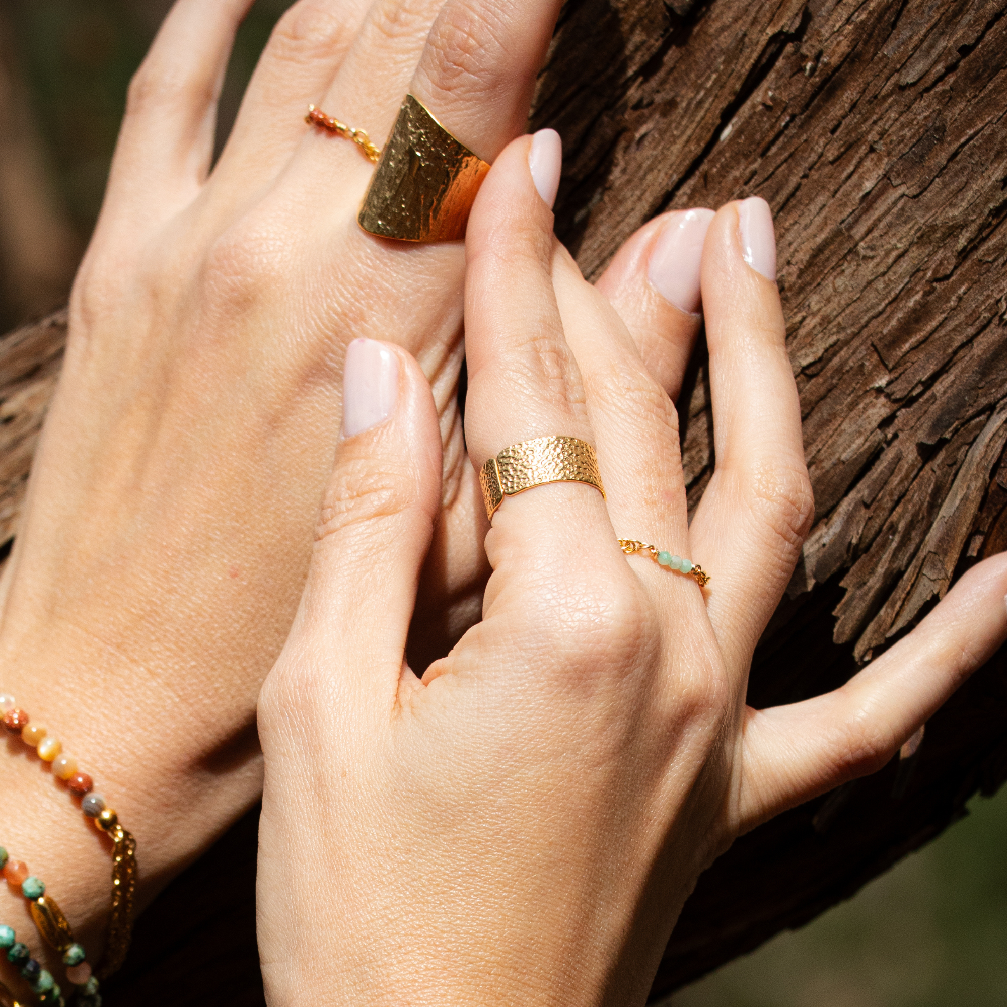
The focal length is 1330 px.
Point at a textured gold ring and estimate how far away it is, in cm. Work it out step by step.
Location: (422, 181)
Edges: (410, 240), (432, 115)
Size in the image = sqrt((432 - 410)**2 + (240 - 115)**2) = 127 px
Physical size ~ 1.9 cm
Depth = focal length * physical size / size in the image = 1330 * 1.9 / 127 = 19.9 cm
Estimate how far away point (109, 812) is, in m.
0.196
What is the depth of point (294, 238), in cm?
21.0
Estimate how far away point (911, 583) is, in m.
0.203
